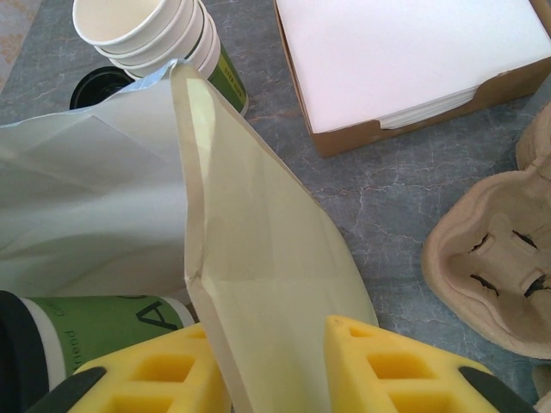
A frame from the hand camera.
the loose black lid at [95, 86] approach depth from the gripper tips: 338 millimetres
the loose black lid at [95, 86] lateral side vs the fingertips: left
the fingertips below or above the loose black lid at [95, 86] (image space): below
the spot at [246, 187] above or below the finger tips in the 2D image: above
